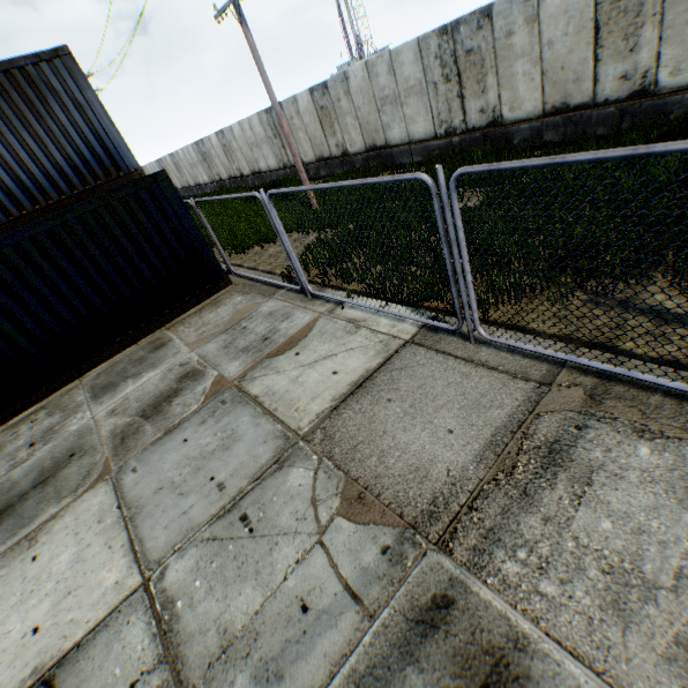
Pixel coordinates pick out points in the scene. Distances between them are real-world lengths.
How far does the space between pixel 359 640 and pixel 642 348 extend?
4.00 m

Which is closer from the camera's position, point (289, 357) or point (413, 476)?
point (413, 476)

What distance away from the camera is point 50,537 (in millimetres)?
4604

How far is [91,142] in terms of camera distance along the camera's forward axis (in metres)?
9.32

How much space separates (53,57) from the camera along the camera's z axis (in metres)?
8.50

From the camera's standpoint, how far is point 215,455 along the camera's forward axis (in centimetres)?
474

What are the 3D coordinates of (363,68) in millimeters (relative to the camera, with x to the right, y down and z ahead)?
(699, -10008, 13190)

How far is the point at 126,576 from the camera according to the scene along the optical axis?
378 cm

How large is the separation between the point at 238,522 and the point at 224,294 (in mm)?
6641

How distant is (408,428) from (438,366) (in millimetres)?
1004

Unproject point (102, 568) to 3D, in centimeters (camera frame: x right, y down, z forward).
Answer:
(-252, 234, 396)

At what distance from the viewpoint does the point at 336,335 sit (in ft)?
19.8

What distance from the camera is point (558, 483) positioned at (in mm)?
3028

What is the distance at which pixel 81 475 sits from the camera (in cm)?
540

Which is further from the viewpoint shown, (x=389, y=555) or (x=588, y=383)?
(x=588, y=383)

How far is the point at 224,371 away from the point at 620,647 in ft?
18.7

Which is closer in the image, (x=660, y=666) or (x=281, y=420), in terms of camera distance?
(x=660, y=666)

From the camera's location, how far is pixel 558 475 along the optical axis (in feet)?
10.1

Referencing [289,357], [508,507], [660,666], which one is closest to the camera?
[660,666]

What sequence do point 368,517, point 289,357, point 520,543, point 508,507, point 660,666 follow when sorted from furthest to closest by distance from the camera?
1. point 289,357
2. point 368,517
3. point 508,507
4. point 520,543
5. point 660,666

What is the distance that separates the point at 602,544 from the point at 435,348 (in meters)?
2.74

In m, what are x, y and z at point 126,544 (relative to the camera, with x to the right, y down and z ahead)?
(-2.36, 2.17, 4.10)

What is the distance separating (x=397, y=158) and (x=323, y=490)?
14.0 metres
